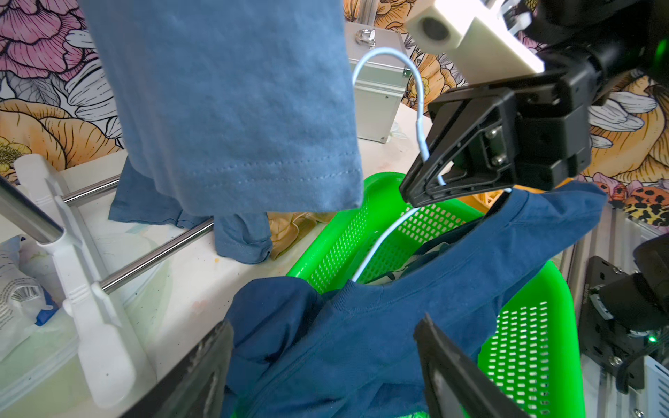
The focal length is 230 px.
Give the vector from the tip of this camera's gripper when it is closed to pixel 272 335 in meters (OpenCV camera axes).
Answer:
(-0.043, 0.046, 0.087)

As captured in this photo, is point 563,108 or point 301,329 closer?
point 563,108

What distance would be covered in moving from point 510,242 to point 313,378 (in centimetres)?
18.6

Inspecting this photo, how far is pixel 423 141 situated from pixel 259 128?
0.139 meters

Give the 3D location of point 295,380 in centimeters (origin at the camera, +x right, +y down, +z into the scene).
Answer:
(-2.4, 12.7, 17.8)

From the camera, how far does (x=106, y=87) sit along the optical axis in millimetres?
392

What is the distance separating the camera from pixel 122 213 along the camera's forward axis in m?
0.352

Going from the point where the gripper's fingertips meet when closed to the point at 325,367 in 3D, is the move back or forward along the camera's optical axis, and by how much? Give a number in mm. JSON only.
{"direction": "forward", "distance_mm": 86}

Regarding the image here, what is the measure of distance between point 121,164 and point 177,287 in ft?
0.890

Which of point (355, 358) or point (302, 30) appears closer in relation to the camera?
point (302, 30)

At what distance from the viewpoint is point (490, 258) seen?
18.9cm

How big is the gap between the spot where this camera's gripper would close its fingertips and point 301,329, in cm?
11.0

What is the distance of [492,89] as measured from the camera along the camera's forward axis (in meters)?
0.172

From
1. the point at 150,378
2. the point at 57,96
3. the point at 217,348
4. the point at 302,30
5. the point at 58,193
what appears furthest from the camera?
the point at 57,96

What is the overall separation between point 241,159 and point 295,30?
4.0 centimetres

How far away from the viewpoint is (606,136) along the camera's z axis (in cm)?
49.8

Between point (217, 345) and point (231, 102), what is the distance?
2.99 inches

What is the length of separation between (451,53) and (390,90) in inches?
13.14

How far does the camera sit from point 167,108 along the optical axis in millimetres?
71

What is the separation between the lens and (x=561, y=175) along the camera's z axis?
15.1 cm

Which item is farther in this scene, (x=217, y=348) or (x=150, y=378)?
(x=150, y=378)

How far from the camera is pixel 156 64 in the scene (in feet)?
0.213

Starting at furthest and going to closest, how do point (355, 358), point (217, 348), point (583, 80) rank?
point (355, 358) > point (583, 80) > point (217, 348)

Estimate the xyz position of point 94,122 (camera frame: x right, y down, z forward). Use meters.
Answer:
(-0.405, -0.130, 0.408)

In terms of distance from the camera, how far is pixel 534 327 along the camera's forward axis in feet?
0.856

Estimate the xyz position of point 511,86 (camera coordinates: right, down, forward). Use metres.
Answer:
(0.128, -0.075, 0.162)

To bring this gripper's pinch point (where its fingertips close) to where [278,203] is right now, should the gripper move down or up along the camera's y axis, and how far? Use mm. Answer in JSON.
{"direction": "up", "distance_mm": 50}
